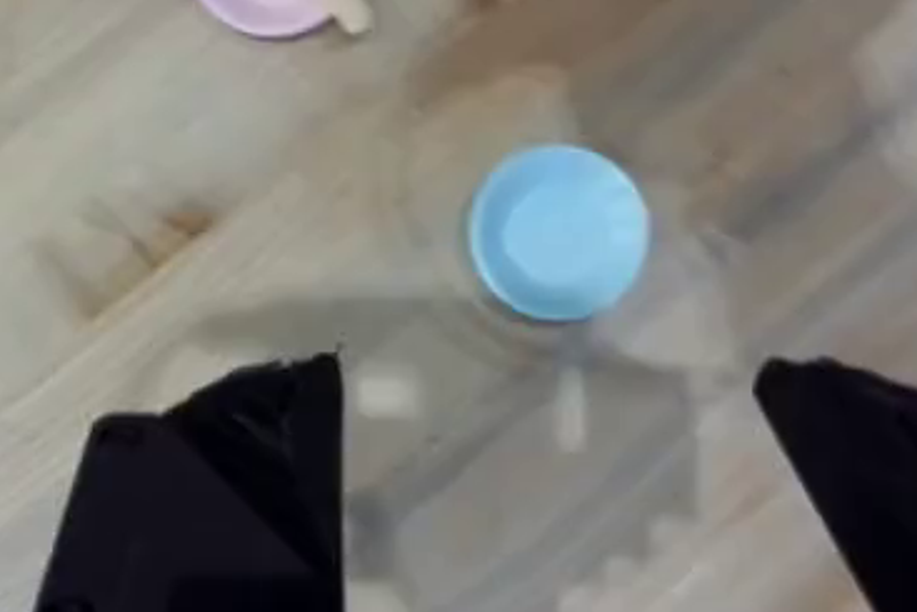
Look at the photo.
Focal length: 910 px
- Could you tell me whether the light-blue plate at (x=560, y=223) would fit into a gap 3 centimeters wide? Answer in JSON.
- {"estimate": false}
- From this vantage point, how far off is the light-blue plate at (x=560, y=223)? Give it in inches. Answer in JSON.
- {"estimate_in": 16.2}
